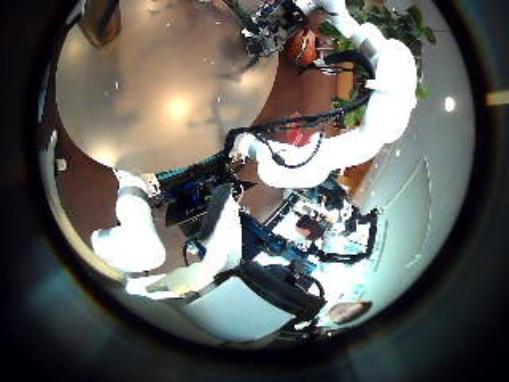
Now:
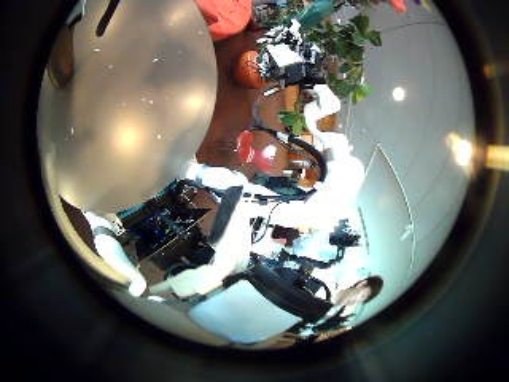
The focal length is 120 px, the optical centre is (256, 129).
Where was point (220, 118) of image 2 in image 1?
[272, 97]
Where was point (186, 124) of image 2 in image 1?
[247, 92]
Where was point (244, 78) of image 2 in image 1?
[300, 58]
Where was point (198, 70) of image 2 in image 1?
hidden
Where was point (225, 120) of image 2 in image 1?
[276, 99]
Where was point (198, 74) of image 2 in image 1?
hidden
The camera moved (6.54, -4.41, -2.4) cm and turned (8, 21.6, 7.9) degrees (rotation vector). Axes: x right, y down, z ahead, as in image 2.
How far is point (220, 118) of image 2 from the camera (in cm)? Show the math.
Same point in image 1: (272, 97)
Lens distortion: small
Without the rotation = (272, 97) rotated by (-8, -21.6, -7.9) degrees = (223, 115)
Disparity in x = 223 - 220 = 3 px, too small to triangulate
Estimated depth ≈ 172.4 cm
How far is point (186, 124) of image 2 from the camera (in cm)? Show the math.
Same point in image 1: (247, 92)
Lens distortion: too large to triangulate
Estimated depth ≈ 44.5 cm
